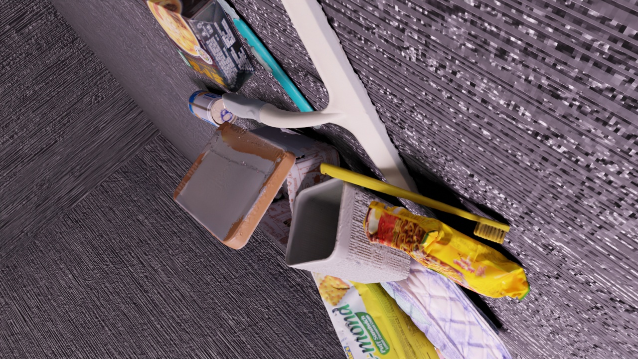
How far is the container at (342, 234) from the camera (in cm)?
51.0
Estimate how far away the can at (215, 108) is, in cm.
82.9
